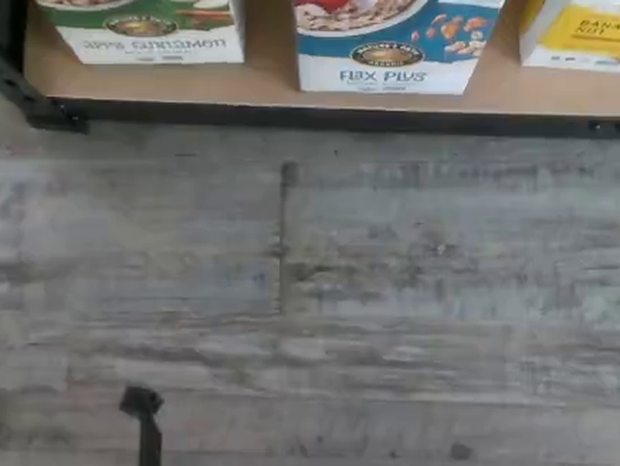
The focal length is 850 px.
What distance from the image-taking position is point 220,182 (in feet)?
2.428

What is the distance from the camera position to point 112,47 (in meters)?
0.627

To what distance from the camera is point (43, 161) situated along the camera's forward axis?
29.44 inches

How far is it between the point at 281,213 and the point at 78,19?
0.238 meters

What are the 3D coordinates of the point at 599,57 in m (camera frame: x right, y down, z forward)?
(0.209, -0.126, 0.628)

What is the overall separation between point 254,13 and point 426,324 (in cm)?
28.8

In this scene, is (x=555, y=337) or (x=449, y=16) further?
(x=555, y=337)

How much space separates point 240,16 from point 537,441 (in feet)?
1.352

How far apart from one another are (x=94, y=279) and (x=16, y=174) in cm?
11.5

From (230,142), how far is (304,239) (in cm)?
10.6

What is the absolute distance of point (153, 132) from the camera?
748mm

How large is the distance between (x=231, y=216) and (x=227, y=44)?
164mm

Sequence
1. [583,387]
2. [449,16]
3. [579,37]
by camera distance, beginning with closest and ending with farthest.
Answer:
[449,16], [579,37], [583,387]

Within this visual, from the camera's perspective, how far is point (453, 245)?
72.7 centimetres

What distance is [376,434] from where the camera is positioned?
2.324 feet

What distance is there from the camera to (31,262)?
2.415ft

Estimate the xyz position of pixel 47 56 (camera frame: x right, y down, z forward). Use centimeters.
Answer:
(-20.4, -13.7, 67.6)

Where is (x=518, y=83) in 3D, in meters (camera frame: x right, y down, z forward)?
(0.161, -0.115, 0.668)

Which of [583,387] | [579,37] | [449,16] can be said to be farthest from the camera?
[583,387]

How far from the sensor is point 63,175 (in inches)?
29.35

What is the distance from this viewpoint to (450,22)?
0.538 metres

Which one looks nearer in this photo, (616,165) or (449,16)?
(449,16)

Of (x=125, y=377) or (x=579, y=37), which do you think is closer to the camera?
(x=579, y=37)
